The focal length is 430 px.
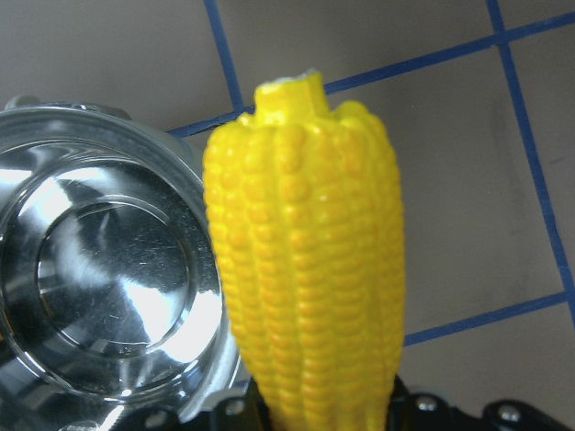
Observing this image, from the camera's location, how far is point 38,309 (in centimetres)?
34.4

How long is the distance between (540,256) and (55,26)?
47.8cm

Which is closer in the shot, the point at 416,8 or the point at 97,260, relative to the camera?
the point at 97,260

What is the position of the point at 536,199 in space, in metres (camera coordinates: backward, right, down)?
(-0.378, 0.221, -0.014)

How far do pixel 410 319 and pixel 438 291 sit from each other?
0.036 metres

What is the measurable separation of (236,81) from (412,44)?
0.158m

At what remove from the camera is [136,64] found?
0.376 m

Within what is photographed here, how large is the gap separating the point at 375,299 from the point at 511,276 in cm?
33.2

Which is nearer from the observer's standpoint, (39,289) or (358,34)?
(39,289)

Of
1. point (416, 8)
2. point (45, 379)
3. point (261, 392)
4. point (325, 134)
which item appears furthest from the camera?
point (416, 8)

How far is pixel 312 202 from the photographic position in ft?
0.304

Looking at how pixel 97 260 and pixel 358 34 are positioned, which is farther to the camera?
pixel 358 34

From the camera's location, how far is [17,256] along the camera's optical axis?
1.103ft

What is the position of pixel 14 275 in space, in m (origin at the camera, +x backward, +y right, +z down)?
(-0.336, -0.217, 0.047)

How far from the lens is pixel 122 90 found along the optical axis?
37.8 centimetres

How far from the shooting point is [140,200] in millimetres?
339

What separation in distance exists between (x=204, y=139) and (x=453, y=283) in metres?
0.257

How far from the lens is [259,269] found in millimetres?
99

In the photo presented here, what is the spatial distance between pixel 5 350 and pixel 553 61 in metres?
0.513

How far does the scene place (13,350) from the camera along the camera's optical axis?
1.083 feet

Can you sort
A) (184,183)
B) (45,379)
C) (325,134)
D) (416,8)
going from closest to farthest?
(325,134)
(184,183)
(45,379)
(416,8)

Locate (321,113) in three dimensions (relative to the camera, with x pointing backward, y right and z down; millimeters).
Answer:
(-100, 8, -24)

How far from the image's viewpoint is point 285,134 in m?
0.094
